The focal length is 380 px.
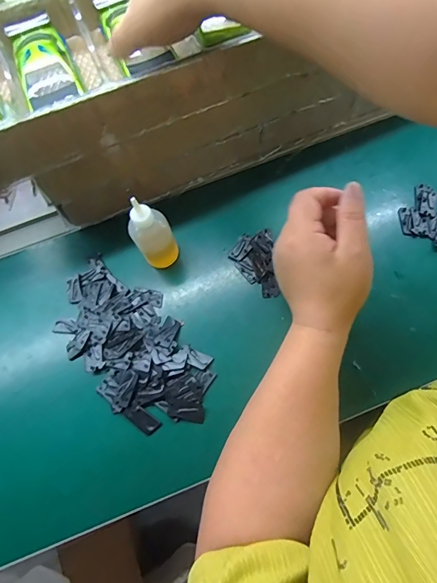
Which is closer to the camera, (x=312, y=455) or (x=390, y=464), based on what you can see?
(x=390, y=464)

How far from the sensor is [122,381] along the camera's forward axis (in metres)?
0.384

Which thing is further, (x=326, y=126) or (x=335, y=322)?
(x=326, y=126)

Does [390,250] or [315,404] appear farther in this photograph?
[390,250]

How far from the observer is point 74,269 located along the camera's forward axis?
0.437m

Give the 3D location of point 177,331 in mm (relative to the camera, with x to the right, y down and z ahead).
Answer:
(-42, 41, 402)

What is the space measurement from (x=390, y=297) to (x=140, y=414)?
0.906 ft

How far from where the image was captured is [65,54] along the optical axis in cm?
35.6

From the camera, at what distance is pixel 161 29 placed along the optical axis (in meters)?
0.283

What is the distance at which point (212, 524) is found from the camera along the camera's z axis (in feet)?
1.000

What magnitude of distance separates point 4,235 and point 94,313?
16.0cm

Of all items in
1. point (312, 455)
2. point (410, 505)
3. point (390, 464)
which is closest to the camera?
point (410, 505)

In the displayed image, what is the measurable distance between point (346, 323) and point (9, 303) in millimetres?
362

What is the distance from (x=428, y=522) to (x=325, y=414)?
0.112 m

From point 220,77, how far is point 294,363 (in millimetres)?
256

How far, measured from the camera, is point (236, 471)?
0.308 meters

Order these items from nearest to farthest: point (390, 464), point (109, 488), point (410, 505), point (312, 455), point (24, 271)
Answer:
point (410, 505) → point (390, 464) → point (312, 455) → point (109, 488) → point (24, 271)

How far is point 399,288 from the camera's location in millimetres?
391

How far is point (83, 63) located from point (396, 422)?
436mm

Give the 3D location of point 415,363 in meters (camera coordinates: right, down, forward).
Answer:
(0.195, 0.071, 0.372)

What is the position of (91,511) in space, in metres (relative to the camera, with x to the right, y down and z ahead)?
(-0.116, 0.201, 0.366)

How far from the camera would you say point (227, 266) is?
0.423m

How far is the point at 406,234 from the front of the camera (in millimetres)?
410
